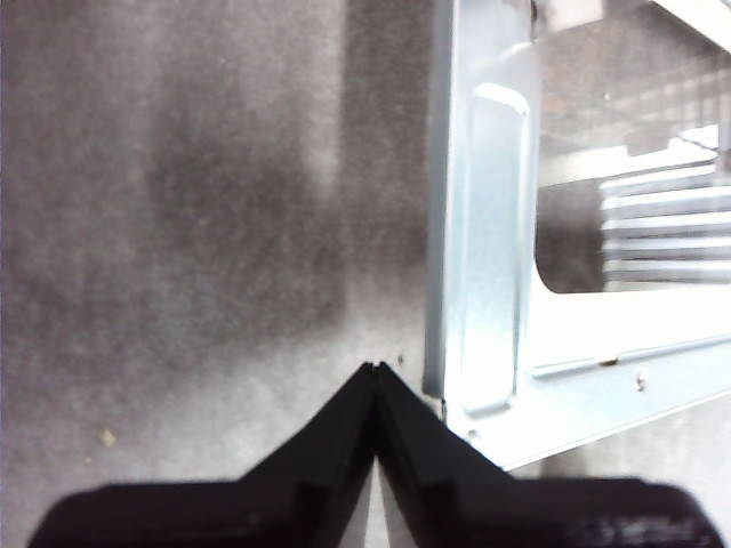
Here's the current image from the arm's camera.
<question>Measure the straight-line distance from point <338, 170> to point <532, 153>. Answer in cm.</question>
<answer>5 centimetres</answer>
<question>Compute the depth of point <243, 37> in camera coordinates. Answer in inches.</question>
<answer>5 inches</answer>
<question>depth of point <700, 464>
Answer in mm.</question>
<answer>332 millimetres</answer>
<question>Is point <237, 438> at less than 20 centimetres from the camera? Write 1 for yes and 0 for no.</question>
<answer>1</answer>
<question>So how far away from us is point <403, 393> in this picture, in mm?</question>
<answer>109 millimetres</answer>
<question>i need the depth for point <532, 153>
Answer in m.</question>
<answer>0.12 metres</answer>
